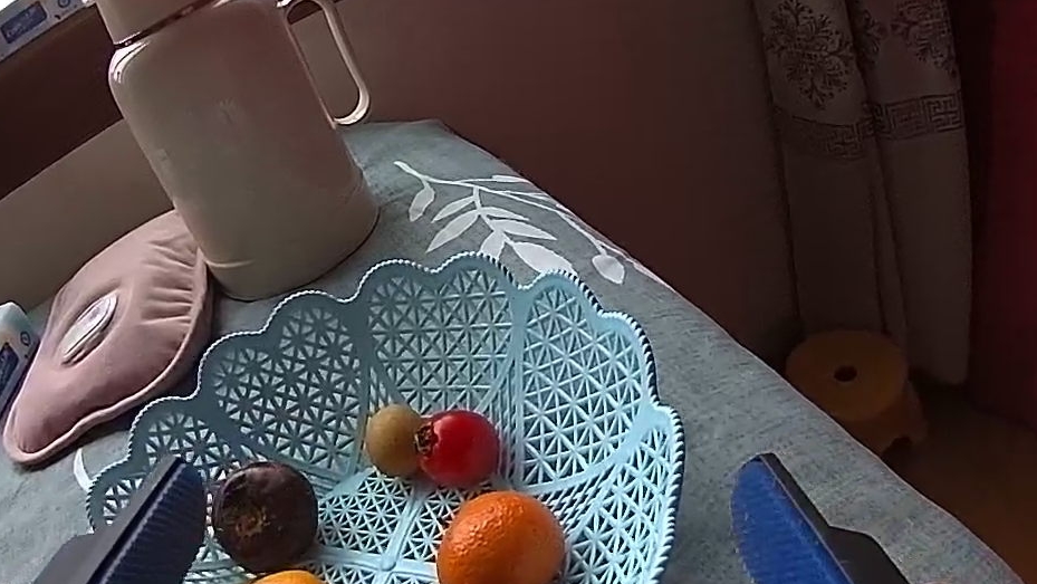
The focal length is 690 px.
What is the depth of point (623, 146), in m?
0.816
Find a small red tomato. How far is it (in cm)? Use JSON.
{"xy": [462, 444], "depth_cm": 23.7}
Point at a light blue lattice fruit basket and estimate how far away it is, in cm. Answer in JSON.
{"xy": [558, 325], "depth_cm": 24.0}
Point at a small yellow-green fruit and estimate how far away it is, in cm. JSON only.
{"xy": [395, 434], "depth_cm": 25.2}
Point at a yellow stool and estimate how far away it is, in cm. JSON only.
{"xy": [851, 377], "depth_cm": 89.1}
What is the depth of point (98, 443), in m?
0.350
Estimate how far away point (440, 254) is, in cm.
37.7
